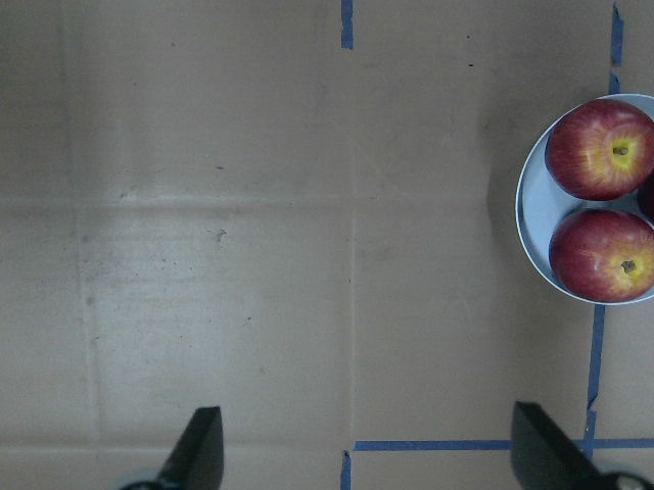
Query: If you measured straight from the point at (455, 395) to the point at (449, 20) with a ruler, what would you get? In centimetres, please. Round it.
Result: 34 cm
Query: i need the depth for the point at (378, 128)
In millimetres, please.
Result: 419 mm
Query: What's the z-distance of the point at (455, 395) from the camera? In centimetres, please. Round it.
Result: 45 cm
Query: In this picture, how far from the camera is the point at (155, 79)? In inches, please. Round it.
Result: 16 in
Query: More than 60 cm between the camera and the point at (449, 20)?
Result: No
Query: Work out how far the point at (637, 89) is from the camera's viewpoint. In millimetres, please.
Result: 415 mm
